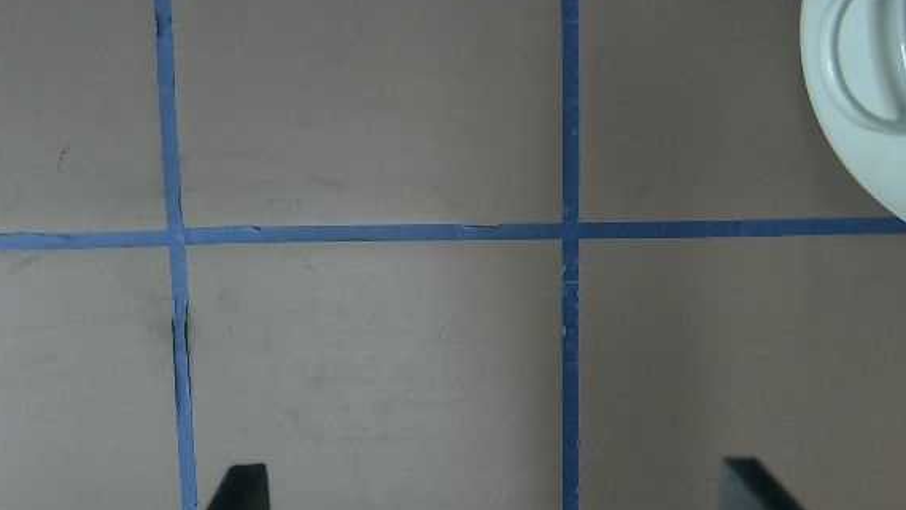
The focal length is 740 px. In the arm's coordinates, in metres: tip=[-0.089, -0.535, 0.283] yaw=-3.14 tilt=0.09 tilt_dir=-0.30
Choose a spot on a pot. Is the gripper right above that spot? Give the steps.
Pot: at (868, 45)
Going straight down, the gripper lands at: (490, 272)
Error right in the picture ≈ 0.159 m
Error up in the picture ≈ 0.115 m
Picture right, in the arm's axes = (cos(yaw), sin(yaw)) = (cos(-3.14), sin(-3.14)) = (-1.000, -0.002)
Picture up, in the arm's axes = (-sin(yaw), cos(yaw)) = (0.002, -1.000)
Move = error right · picture right + error up · picture up = 0.159 · (-1.000, -0.002) + 0.115 · (0.002, -1.000) = (-0.159, -0.115) m
New position = tip + move = (-0.089, -0.535) + (-0.159, -0.115) = (-0.248, -0.650) m
Distance to move = √((-0.159)² + (-0.115)²) = 0.196 m
Lined up (within 0.02 m)? 0.196 ≥ 0.02, so no
